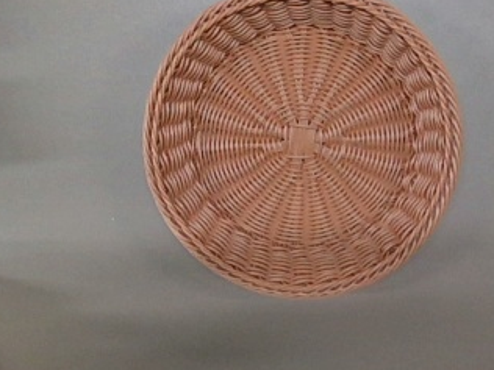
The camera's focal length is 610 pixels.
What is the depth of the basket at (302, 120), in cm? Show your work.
True size ~ 29.1 cm
Edges: (144, 138), (460, 138)
Size in the image = 460 - 144 = 316 px
Depth = focal length * true size / size in the image = 610 * 29.1 / 316 = 56.2 cm
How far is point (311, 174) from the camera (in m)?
0.61
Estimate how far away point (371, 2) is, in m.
0.54
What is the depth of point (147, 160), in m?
0.56
